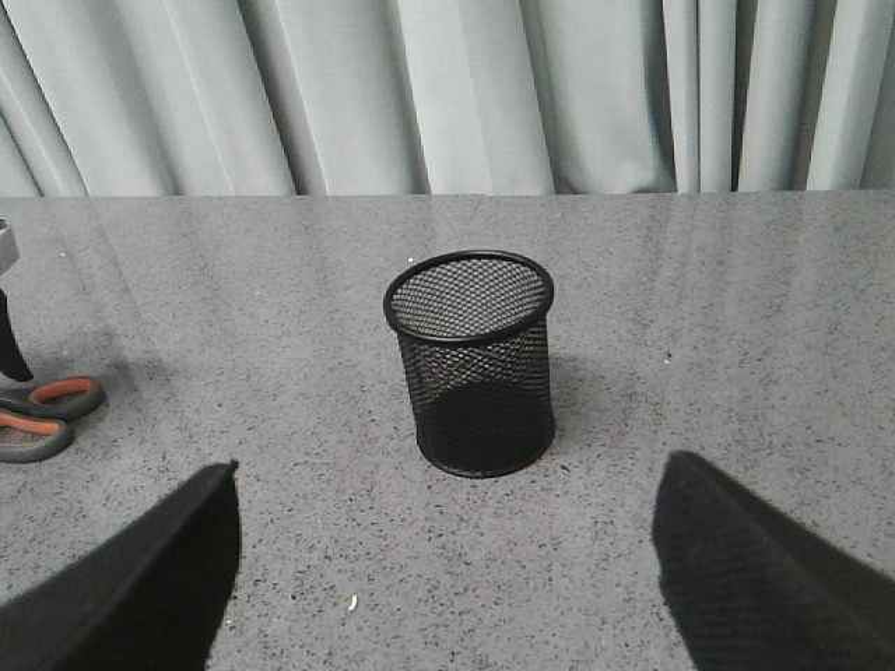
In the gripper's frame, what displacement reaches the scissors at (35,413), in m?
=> left by 0.267, down by 0.143, forward by 0.305
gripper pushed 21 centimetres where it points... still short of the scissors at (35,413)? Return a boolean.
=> True
